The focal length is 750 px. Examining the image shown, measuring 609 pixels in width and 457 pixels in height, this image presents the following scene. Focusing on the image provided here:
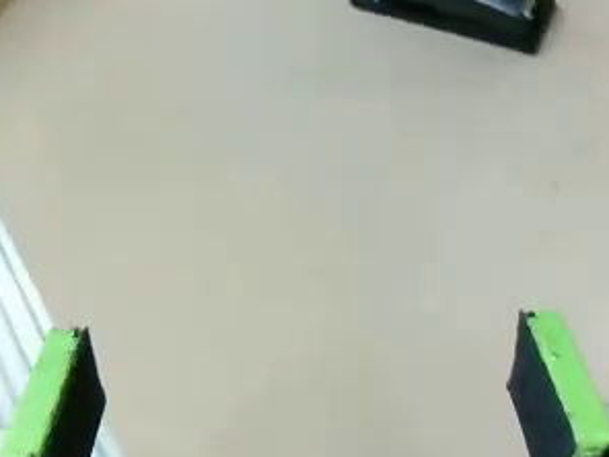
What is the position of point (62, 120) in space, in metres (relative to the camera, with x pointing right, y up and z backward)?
(-0.176, 0.077, -0.521)

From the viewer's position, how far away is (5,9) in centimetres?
61.9

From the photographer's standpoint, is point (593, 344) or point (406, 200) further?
point (406, 200)

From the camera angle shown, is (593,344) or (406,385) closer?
(593,344)

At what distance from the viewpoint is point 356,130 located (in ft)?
1.301

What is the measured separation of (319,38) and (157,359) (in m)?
0.207

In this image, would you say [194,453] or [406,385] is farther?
[194,453]

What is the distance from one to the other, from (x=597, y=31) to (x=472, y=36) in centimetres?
6.7

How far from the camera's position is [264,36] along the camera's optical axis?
1.478 feet

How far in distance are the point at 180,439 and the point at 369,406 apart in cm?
10.9

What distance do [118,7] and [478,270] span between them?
34.7 cm

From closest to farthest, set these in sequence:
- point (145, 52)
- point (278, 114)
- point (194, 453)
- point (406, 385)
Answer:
point (406, 385) < point (194, 453) < point (278, 114) < point (145, 52)

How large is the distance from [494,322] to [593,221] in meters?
0.063

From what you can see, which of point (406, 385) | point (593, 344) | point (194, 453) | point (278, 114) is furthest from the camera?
point (278, 114)

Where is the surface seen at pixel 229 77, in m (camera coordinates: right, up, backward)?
(-0.046, 0.093, -0.453)

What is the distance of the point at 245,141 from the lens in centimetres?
43.1

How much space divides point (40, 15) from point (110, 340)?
0.308 m

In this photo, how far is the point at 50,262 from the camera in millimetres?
480

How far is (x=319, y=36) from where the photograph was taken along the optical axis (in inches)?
16.87

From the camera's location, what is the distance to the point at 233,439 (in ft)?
1.220

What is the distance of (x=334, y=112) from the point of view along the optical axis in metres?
0.406

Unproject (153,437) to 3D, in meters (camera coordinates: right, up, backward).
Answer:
(-0.081, -0.116, -0.395)

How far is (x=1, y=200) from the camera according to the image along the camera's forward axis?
527 millimetres
